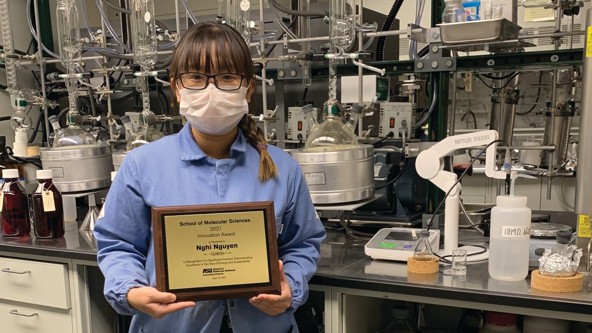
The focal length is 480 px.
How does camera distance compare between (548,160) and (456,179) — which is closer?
(456,179)

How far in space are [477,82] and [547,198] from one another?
1076 mm

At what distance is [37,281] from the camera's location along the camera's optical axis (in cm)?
182

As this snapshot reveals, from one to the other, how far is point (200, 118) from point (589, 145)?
1.02 m

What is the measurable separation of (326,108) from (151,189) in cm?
76

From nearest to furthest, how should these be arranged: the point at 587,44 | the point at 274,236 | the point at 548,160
the point at 274,236
the point at 587,44
the point at 548,160

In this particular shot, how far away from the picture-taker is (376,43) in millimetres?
2270

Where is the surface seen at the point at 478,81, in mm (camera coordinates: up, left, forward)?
(700, -1505, 3942)

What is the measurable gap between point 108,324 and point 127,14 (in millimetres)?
1439

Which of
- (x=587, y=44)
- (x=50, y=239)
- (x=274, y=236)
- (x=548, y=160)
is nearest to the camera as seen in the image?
(x=274, y=236)

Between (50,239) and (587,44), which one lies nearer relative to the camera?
(587,44)

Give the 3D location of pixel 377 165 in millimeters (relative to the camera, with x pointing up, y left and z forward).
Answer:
(4, -336, 1958)

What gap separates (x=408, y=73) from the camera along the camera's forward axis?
2.03 meters

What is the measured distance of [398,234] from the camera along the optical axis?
1685 mm

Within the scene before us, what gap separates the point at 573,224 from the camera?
2.09 meters

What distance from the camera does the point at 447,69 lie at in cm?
181

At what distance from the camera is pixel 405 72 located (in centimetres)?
202

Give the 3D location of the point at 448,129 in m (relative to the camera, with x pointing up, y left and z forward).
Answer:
(0.18, -0.75, 2.34)

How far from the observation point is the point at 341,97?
2012mm

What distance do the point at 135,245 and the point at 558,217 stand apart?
1.96 metres

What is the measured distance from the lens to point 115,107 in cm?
283

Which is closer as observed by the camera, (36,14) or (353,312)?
(353,312)

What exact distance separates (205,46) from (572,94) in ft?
8.25
